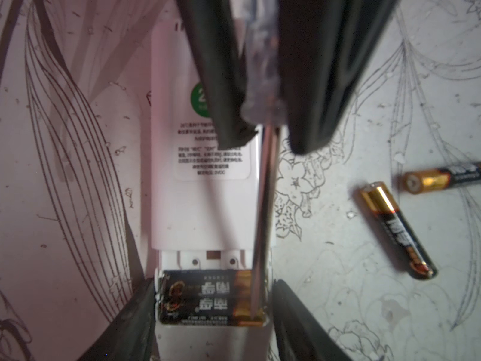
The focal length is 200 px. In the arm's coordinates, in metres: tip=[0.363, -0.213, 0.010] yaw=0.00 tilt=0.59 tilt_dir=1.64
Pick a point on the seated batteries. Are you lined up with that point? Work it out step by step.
Seated batteries: at (211, 293)
Spot straight below the gripper: (212, 293)
Error right in the image ≈ 0.001 m
Error up in the image ≈ 0.005 m
Image right, in the arm's axes = (cos(yaw), sin(yaw)) = (cos(0.00), sin(0.00)) = (1.000, 0.000)
Image up, in the arm's axes = (-sin(yaw), cos(yaw)) = (0.000, 1.000)
Move = error right × image right + error up × image up = 0.001 × (1.000, 0.000) + 0.005 × (0.000, 1.000) = (0.001, 0.005) m
Goal = tip + move = (0.363, -0.213) + (0.001, 0.005) = (0.364, -0.208) m
Distance to move = √(0.001² + 0.005²) = 0.005 m
Lined up (within 0.02 m)? 0.005 < 0.02, so yes
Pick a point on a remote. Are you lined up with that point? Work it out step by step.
Remote: at (205, 203)
Spot straight below the gripper: (212, 293)
Error right in the image ≈ -0.002 m
Error up in the image ≈ 0.039 m
Image right, in the arm's axes = (cos(yaw), sin(yaw)) = (cos(0.00), sin(0.00)) = (1.000, 0.000)
Image up, in the arm's axes = (-sin(yaw), cos(yaw)) = (0.000, 1.000)
Move = error right × image right + error up × image up = -0.002 × (1.000, 0.000) + 0.039 × (0.000, 1.000) = (-0.002, 0.039) m
Goal = tip + move = (0.363, -0.213) + (-0.002, 0.039) = (0.361, -0.174) m
Distance to move = √((-0.002)² + 0.039²) = 0.039 m
Lined up (within 0.02 m)? 0.039 ≥ 0.02, so no
